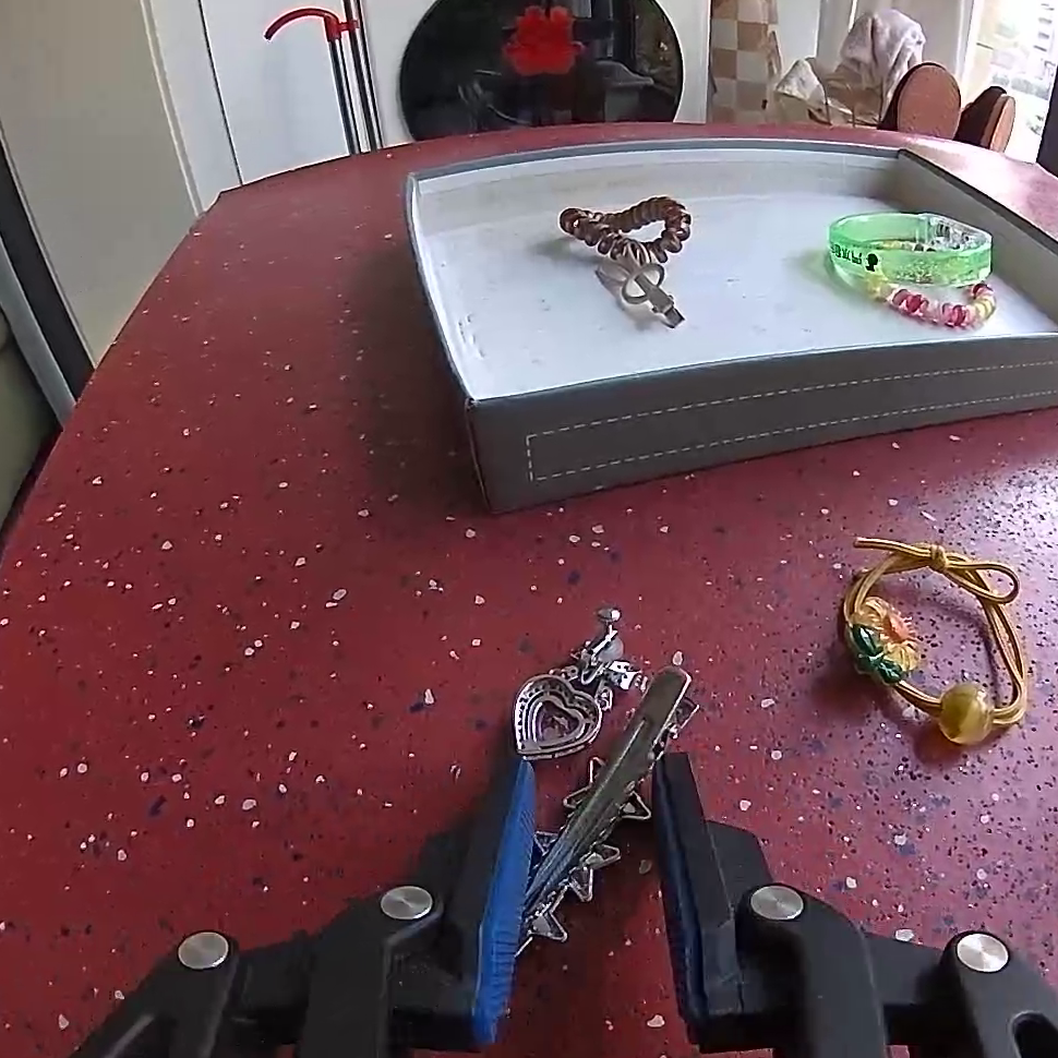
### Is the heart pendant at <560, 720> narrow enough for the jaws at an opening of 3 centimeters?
Yep.

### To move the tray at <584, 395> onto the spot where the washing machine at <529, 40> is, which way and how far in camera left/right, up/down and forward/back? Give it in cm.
10.6 centimeters left; 89.3 centimeters up; 68.2 centimeters forward.

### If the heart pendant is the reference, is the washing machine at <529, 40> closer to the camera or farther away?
Farther.

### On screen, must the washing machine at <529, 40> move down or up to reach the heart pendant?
Down.

